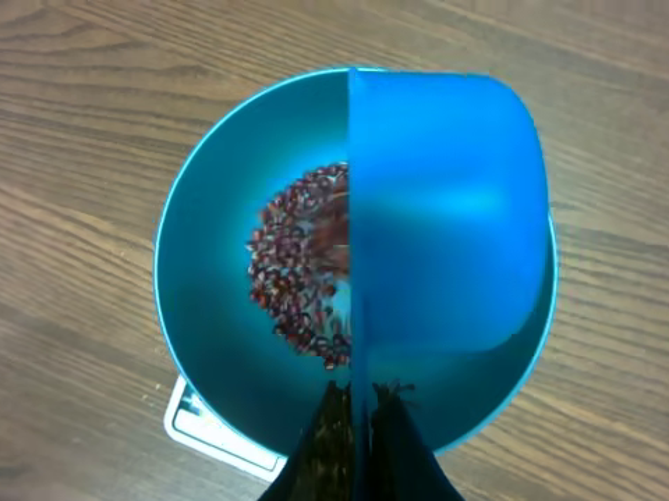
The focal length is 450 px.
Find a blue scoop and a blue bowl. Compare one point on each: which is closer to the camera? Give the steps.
Blue scoop: pixel (448, 167), depth: about 9.0 cm
Blue bowl: pixel (276, 138), depth: about 21.8 cm
Depths: 9.0 < 21.8
Closer to the camera: blue scoop
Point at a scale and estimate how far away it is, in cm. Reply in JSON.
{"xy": [197, 429], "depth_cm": 26.9}
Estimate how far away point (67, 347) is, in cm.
28.8
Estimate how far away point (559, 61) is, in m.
0.293
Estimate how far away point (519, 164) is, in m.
0.092
